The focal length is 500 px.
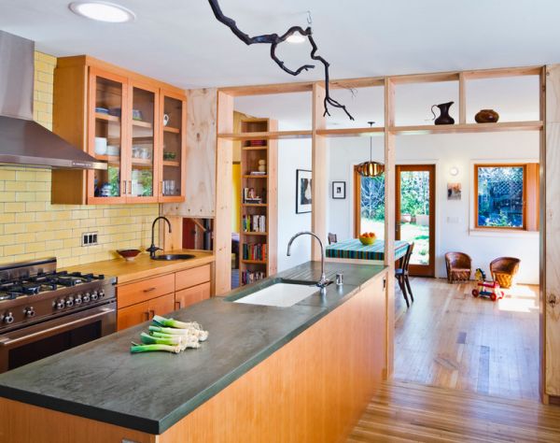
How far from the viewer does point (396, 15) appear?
2848 mm

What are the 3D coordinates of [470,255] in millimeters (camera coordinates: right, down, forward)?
(3440, 614, 9078)

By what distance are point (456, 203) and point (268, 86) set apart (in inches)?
229

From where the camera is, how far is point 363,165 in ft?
25.8

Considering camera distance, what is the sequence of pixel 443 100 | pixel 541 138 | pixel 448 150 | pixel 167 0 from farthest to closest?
pixel 448 150 > pixel 443 100 > pixel 541 138 > pixel 167 0

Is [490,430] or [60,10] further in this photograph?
[490,430]

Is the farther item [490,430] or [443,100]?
[443,100]

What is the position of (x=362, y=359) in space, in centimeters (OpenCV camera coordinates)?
(57, 94, 345)

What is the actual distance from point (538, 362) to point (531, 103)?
117 inches

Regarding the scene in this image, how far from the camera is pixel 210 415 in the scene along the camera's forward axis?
157cm

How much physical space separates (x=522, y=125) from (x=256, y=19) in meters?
2.15

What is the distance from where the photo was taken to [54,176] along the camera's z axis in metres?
3.77

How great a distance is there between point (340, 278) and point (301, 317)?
0.93 m

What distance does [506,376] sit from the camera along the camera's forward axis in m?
4.31

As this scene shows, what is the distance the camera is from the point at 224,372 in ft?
5.37

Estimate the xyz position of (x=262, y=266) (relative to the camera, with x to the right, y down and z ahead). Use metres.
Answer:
(-0.24, 0.63, 6.97)

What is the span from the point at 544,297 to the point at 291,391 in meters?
2.49

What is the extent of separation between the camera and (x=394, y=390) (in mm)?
3994

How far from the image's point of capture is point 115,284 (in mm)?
3518

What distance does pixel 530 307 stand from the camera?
6.95 metres

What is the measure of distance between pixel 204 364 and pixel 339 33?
7.50ft

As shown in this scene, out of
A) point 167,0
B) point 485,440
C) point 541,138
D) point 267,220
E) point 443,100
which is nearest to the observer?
point 167,0

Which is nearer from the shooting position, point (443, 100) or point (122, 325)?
point (122, 325)
